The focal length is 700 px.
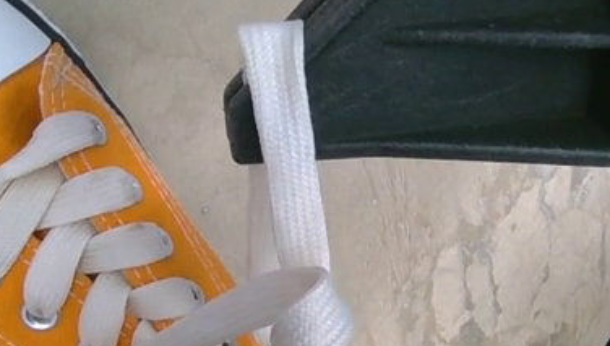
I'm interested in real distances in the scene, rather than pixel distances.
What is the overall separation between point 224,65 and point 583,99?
14.9cm

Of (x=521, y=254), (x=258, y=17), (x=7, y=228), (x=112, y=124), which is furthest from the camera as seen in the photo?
(x=521, y=254)

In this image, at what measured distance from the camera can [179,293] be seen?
0.180 meters

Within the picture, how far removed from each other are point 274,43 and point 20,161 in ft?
0.251

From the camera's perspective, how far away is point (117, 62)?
0.781 ft

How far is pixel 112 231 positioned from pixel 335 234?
0.124 m

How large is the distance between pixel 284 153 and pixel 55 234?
0.075 metres

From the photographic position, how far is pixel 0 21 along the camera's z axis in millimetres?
177

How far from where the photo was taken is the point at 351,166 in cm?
29.2

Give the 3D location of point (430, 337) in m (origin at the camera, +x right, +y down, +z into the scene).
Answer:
(0.058, 0.075, 0.311)

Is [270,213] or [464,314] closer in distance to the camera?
[270,213]

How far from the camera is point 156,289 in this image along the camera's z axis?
17.7 centimetres

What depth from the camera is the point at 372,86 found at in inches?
5.34

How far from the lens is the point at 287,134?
130 mm

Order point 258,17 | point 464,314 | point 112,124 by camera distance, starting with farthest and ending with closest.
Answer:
1. point 464,314
2. point 258,17
3. point 112,124

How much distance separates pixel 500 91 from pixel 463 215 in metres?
0.198

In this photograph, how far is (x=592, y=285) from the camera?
0.389 meters

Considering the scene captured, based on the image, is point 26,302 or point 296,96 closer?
point 296,96

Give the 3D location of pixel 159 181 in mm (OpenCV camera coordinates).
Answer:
(-41, 3, 200)

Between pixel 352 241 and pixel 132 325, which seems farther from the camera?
pixel 352 241

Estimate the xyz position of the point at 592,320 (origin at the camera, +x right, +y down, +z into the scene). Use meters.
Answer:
(0.165, 0.084, 0.387)

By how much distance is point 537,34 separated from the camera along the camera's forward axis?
129mm
